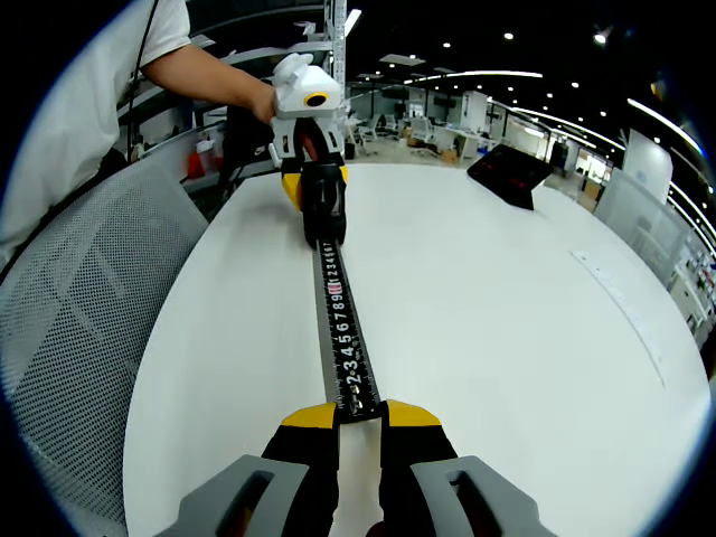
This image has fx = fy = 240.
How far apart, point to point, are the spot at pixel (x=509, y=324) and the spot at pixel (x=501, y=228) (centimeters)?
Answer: 19.9 centimeters
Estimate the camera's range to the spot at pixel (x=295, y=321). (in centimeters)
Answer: 17.9 centimeters
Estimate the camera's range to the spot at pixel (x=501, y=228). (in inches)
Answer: 12.2 inches
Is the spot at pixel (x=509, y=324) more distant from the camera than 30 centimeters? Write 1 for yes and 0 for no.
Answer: 0
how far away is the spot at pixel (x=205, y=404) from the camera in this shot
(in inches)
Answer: 4.7 inches
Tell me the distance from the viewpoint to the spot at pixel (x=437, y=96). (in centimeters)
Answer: 411.8 centimeters
